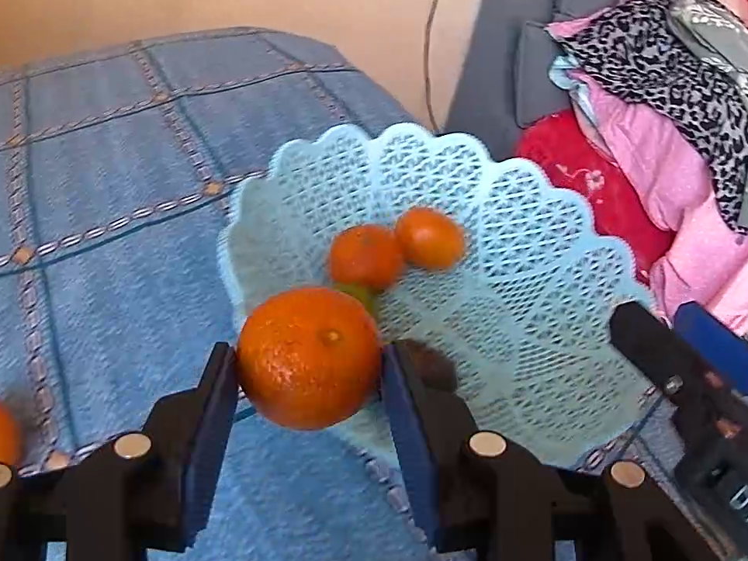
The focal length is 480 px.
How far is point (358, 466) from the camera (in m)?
0.191
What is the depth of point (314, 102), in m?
0.389
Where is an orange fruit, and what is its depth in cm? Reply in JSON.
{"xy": [308, 348], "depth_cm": 11.4}
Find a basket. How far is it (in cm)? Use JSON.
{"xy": [519, 313], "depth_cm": 25.8}
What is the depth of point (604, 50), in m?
1.113
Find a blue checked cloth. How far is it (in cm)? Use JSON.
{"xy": [28, 222], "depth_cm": 26.4}
